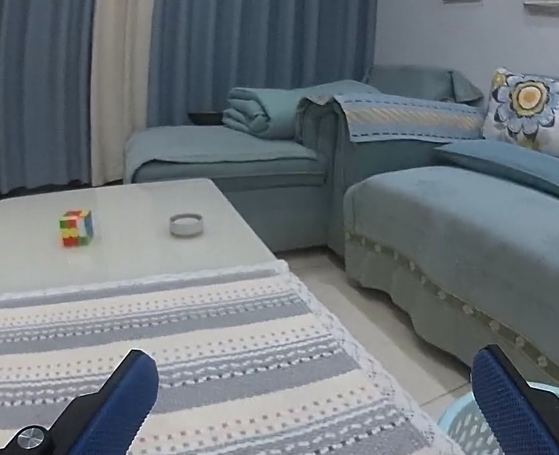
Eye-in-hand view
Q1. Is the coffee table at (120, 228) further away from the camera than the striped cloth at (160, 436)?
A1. yes

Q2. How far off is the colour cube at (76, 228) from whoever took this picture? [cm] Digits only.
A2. 69.4

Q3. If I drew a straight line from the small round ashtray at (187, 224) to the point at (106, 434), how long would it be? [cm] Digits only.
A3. 70.1

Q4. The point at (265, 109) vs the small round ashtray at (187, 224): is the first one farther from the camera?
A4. yes

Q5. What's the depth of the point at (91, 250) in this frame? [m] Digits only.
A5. 0.681

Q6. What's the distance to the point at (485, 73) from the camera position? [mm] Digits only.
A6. 1710

